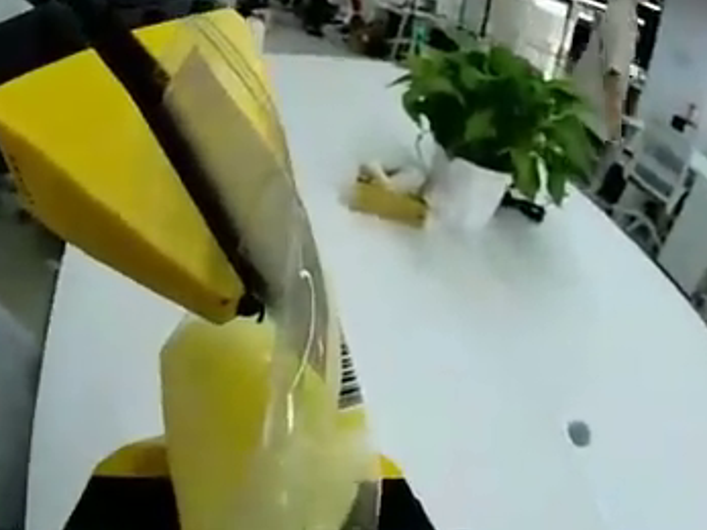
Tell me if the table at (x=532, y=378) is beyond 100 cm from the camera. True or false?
false

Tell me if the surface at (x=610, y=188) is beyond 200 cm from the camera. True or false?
true

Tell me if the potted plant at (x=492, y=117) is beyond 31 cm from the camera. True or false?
true

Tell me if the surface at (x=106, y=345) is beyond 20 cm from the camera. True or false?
true

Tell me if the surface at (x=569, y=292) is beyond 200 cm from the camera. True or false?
false

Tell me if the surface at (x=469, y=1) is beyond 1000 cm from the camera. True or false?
false

